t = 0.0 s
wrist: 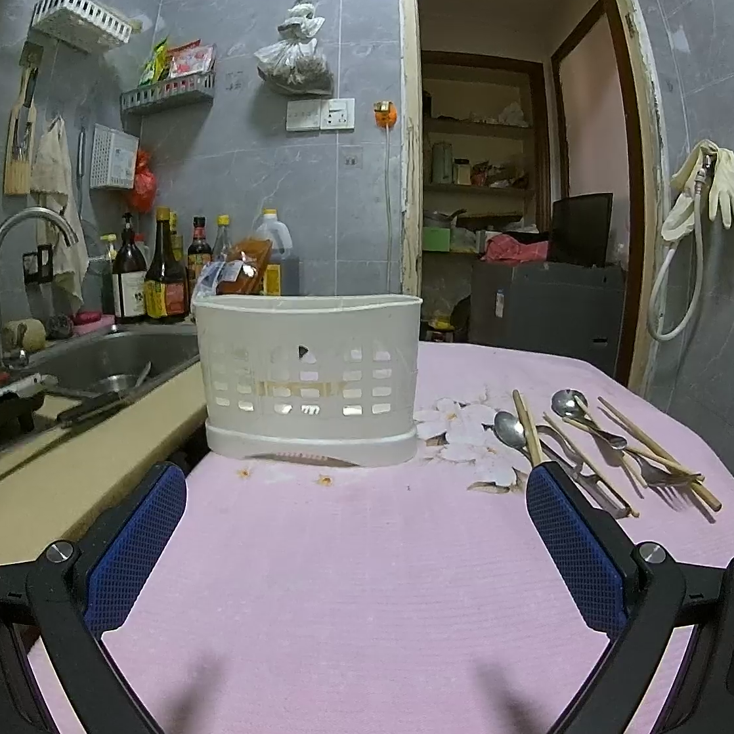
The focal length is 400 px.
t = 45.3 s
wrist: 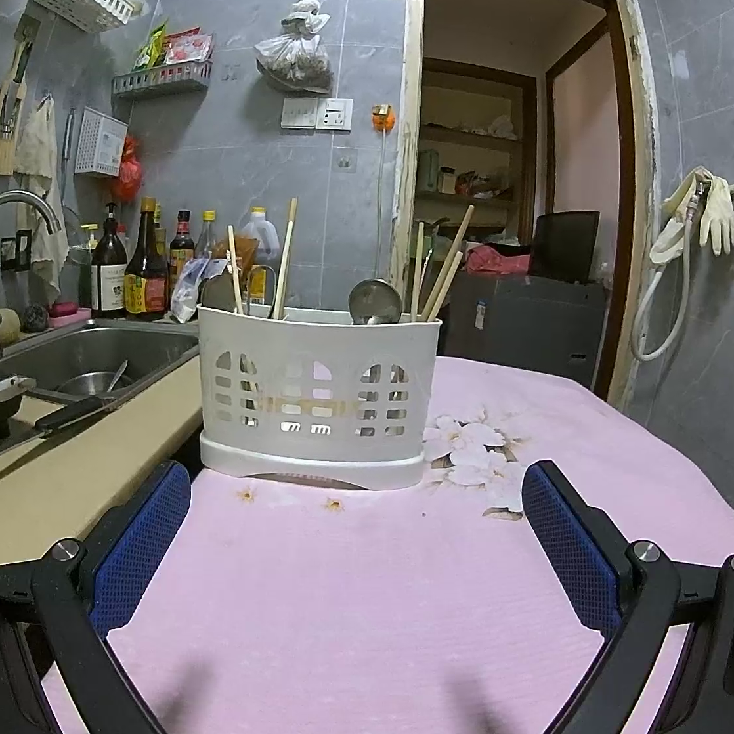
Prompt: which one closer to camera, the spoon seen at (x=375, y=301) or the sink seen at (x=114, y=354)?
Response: the spoon

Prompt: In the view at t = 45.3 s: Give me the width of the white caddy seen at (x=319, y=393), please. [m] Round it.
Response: 0.18 m

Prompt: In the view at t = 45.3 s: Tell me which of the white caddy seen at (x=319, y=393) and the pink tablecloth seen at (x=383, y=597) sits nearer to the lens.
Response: the pink tablecloth

